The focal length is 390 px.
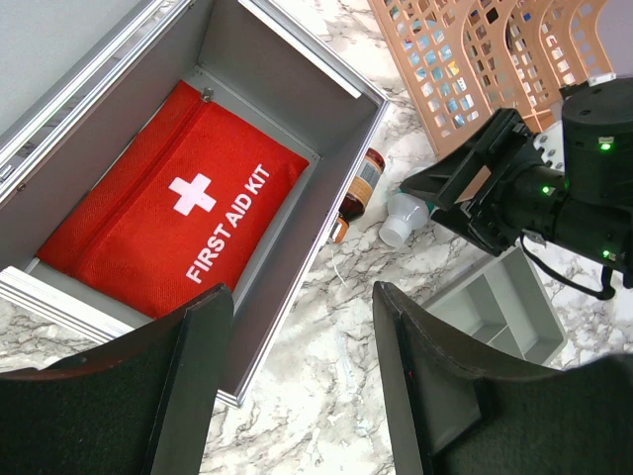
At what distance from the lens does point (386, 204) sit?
1.437ft

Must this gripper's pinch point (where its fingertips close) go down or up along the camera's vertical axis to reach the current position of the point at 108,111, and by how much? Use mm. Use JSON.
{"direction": "up", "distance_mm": 98}

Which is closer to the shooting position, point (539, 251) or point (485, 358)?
point (485, 358)

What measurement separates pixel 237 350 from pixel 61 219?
16.0cm

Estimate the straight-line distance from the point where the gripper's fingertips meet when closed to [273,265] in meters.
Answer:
0.17

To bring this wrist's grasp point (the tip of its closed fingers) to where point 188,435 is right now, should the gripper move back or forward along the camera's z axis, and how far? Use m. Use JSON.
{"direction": "back", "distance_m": 0.053}

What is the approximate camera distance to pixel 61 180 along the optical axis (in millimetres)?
233

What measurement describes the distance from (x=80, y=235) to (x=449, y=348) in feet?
0.93

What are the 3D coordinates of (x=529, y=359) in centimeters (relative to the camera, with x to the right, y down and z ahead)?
(26.6, 14.9, 48.9)

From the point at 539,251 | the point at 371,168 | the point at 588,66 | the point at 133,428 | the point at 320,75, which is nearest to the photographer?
the point at 133,428

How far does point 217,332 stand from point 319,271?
0.859 feet

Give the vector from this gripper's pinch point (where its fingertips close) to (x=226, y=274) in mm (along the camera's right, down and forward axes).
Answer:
(-67, 7, 157)

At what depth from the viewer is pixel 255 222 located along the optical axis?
325 millimetres

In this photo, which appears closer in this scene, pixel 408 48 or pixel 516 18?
pixel 408 48

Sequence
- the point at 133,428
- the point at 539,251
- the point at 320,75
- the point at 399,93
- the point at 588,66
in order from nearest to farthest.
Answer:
the point at 133,428 → the point at 320,75 → the point at 399,93 → the point at 539,251 → the point at 588,66

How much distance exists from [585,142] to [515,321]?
1.053 feet

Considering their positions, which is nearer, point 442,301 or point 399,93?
point 442,301

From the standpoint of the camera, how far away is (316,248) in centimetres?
25.0

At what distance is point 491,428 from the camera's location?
0.175 ft

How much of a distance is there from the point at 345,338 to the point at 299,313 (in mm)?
55

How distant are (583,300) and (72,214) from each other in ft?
2.13

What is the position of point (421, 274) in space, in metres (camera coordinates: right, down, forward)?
(0.115, 0.036, 0.440)

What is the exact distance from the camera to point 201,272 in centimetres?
29.7

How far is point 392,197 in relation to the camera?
0.42 m

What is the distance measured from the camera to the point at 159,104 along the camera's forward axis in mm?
332

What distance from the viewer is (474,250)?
48.6 cm

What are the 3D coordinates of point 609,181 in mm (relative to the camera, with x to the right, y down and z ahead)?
(179, -38, 236)
